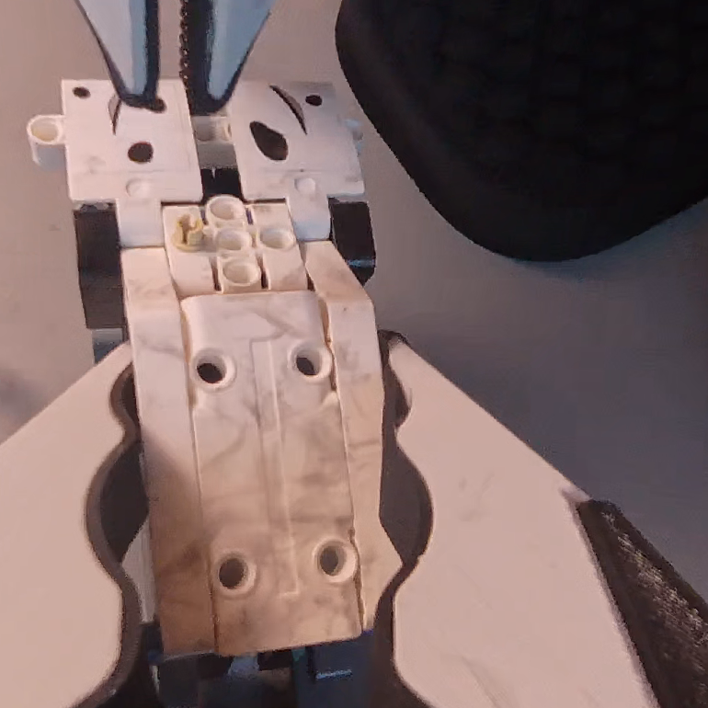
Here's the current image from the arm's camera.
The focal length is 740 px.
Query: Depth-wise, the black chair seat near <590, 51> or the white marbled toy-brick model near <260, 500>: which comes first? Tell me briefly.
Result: The white marbled toy-brick model.
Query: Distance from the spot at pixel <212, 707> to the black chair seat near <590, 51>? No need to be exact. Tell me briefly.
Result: Looks like 23 cm.
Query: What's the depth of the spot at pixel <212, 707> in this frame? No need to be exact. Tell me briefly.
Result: Its depth is about 12 cm.
